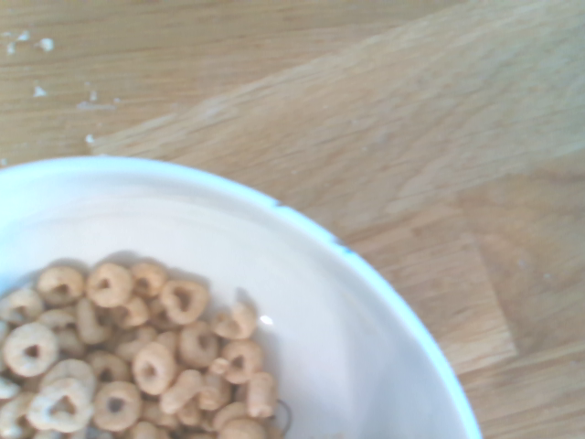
Measure point (213, 283) to point (435, 287), straight line. Use centimeters. Roughly is fine. Leave out the unit. Answer: 6
For the log: distance between point (81, 387) and point (22, 251) (centimeters)? Roughly is fine. Leave out the unit. Answer: 4
Tell me the distance between the camera and point (285, 114). Use centimeters. Roughly is fine. Leave out the unit. Answer: 16
how far between point (343, 69) and point (454, 212)
Use centimeters. Roughly is fine. Leave out the unit. Answer: 5
Say the depth of point (213, 283). Use centimeters. Roughly is fine. Leave out the unit. Answer: 15
How far is point (22, 251) from where the picture was taken (centimeters)? Roughly is fine. Leave out the unit. Answer: 15
